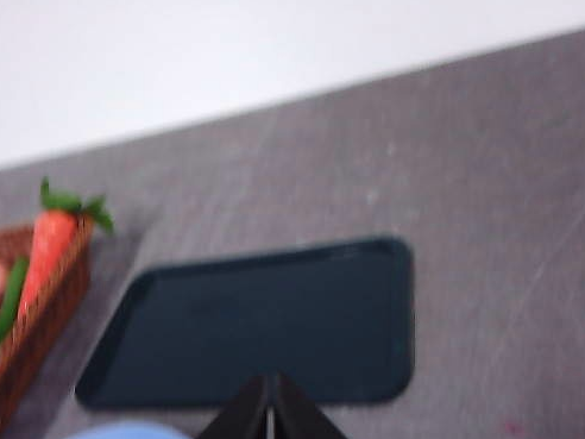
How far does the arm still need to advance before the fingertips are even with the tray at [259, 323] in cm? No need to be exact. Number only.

28

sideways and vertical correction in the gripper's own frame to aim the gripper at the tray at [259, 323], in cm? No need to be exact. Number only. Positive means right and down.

-1, 13

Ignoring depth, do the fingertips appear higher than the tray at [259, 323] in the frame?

no

